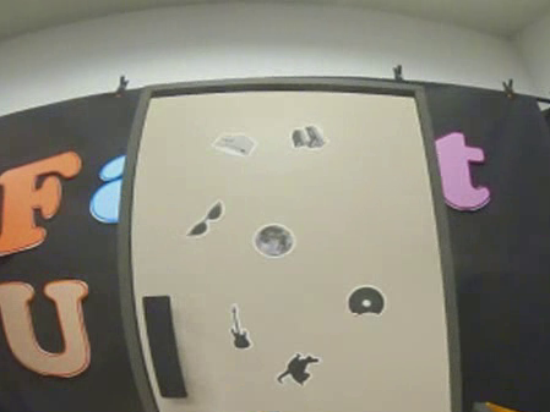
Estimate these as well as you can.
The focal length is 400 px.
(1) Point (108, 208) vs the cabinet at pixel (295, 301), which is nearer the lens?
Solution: cabinet at pixel (295, 301)
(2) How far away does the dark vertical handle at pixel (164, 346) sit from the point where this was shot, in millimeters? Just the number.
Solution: 401
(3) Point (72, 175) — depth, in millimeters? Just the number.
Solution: 1073
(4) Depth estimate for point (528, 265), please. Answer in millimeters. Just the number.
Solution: 1056
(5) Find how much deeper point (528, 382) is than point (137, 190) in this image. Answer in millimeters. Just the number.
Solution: 476
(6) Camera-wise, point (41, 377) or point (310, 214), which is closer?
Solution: point (310, 214)
